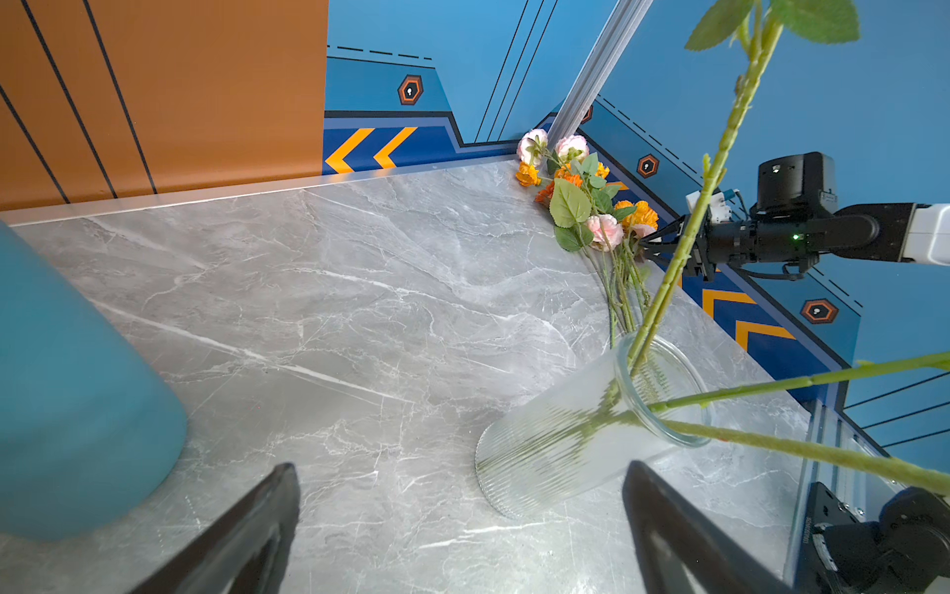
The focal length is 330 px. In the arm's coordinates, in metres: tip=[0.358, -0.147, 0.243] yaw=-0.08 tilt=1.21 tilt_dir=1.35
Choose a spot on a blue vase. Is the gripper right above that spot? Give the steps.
Blue vase: pixel (94, 421)
Spot straight below the gripper: (359, 562)
Offset right in the image ≈ -0.153 m
Offset up in the image ≈ 0.043 m
Image right, in the arm's axes = (cos(yaw), sin(yaw)) = (cos(-0.08), sin(-0.08)) = (0.997, -0.080)
Image up, in the arm's axes = (-sin(yaw), cos(yaw)) = (0.080, 0.997)
Move = offset right × image right + offset up × image up = -0.153 × (0.997, -0.080) + 0.043 × (0.080, 0.997) = (-0.149, 0.055) m
Goal = tip + move = (0.358, -0.147) + (-0.149, 0.055) = (0.209, -0.092) m
Distance to move = √((-0.149)² + 0.055²) = 0.159 m
Lined up (within 0.02 m)? 0.159 ≥ 0.02, so no
